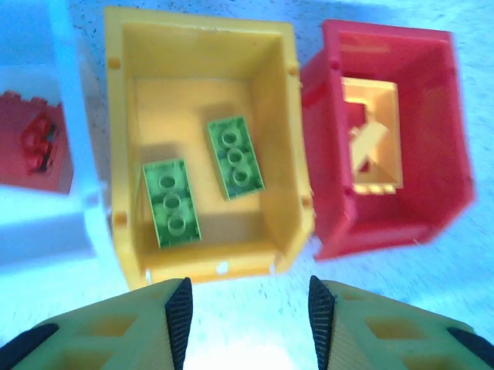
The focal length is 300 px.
(1) From the fingertips, how far forward (along the gripper axis) is the red brick at (31, 150)?
A. 4.8 cm
B. 10.5 cm
Solution: B.
(2) L/R offset to the red brick at (31, 150) from the tips?
A. left by 13.8 cm
B. right by 13.8 cm
Solution: A.
